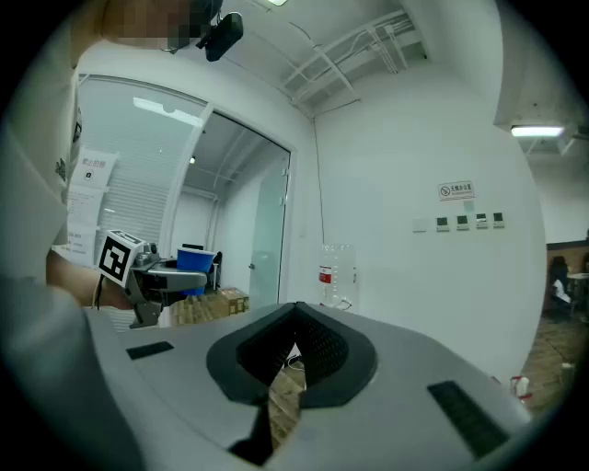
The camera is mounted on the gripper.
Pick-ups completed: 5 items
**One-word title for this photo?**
Office

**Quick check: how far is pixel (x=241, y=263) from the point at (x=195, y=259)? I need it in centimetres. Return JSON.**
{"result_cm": 253}

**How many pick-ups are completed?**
5 items have been picked up.

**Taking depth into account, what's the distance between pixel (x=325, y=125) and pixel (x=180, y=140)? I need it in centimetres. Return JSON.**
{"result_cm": 153}

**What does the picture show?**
A fisheye view over a grey gripper shows a white-walled room with a glass partition, an open doorway and a person holding a device with a black-and-white marker.

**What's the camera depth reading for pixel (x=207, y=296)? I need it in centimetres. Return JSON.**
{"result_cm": 277}

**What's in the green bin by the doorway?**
The bin is blue, not green.

